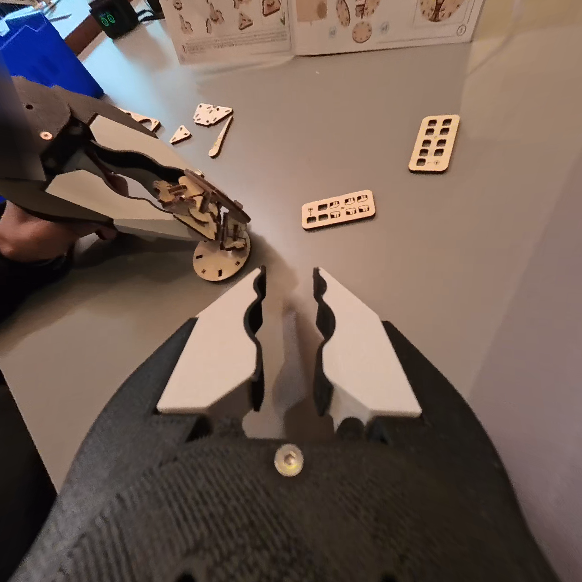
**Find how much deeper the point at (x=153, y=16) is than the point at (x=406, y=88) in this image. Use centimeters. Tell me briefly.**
30.2 centimeters more distance.

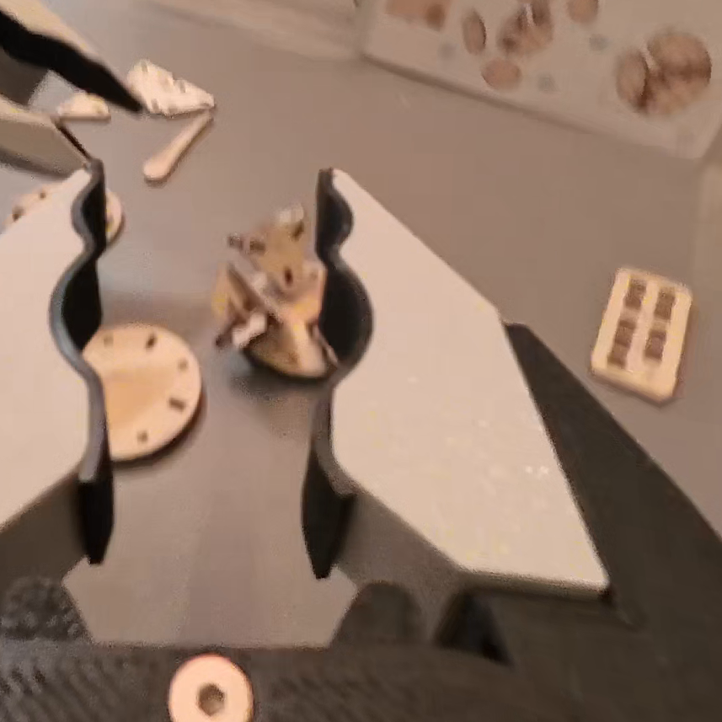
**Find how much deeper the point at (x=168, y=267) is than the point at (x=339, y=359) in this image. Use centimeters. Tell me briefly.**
15.7 centimeters more distance.

